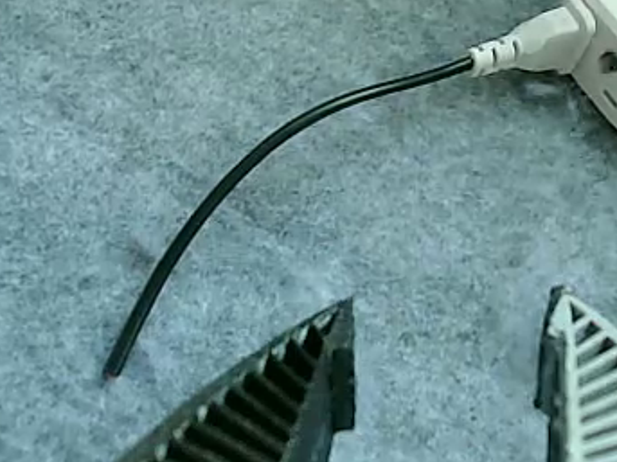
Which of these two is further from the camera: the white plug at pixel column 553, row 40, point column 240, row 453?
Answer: white plug at pixel column 553, row 40
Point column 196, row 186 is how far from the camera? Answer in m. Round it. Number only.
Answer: 0.21
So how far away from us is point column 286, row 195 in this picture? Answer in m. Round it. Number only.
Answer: 0.21
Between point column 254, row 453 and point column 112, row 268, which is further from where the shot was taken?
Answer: point column 112, row 268
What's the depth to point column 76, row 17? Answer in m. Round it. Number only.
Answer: 0.23
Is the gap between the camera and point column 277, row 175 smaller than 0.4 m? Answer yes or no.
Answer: Yes.
